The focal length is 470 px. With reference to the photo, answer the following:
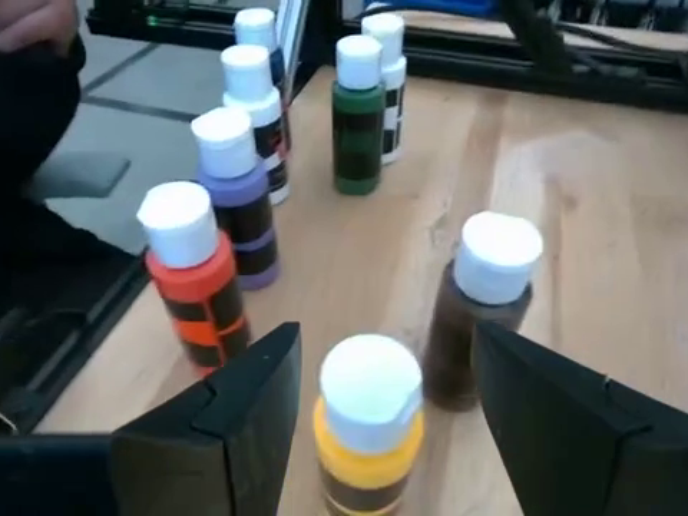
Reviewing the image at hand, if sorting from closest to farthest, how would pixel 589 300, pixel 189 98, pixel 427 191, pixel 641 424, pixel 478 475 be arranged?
pixel 641 424
pixel 478 475
pixel 589 300
pixel 427 191
pixel 189 98

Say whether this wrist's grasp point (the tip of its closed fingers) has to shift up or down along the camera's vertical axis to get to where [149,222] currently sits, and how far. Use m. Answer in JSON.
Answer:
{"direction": "up", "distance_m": 0.031}

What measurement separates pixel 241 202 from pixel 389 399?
13.5 centimetres

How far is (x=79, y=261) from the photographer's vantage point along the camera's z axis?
0.614 meters

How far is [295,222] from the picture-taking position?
0.306 m

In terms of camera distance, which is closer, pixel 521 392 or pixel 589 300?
pixel 521 392

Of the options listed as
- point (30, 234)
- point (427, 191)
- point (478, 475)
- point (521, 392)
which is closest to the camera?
point (521, 392)

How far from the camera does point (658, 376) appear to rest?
228 mm

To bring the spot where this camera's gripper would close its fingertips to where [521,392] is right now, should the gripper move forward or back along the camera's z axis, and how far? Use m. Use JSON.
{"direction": "back", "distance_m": 0.027}

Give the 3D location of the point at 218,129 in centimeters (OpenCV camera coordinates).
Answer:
(-5.5, -5.6, 20.2)

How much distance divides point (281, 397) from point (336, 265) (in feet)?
0.647

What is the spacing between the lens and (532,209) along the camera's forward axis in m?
0.314

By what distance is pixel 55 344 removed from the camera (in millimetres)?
236

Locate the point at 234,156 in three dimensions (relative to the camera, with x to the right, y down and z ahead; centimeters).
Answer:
(-4.9, -4.5, 20.6)

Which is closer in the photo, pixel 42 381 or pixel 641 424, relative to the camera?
pixel 641 424

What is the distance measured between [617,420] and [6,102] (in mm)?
615

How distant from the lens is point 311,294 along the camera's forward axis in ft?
0.870

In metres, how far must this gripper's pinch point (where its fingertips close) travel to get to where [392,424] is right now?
0.025

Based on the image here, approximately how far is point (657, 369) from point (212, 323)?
0.707ft

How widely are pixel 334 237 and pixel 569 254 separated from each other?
0.475 ft

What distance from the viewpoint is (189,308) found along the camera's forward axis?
0.186 m

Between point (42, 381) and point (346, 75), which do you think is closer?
point (42, 381)

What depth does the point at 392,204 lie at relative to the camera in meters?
0.319

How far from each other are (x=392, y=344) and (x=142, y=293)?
0.191 metres

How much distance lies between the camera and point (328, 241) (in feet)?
0.966

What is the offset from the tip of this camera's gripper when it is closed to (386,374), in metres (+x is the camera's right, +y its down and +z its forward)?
(0.001, 0.011, 0.010)

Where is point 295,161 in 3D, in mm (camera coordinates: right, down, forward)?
(-36, -73, 352)
